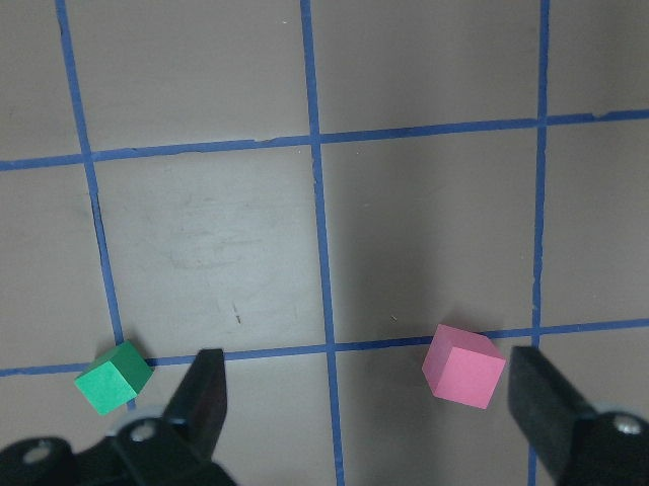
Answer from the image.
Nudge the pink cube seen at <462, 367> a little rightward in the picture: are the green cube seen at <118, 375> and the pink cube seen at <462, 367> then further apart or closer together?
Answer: further apart
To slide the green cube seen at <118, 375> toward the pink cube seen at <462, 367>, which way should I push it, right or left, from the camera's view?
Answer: right
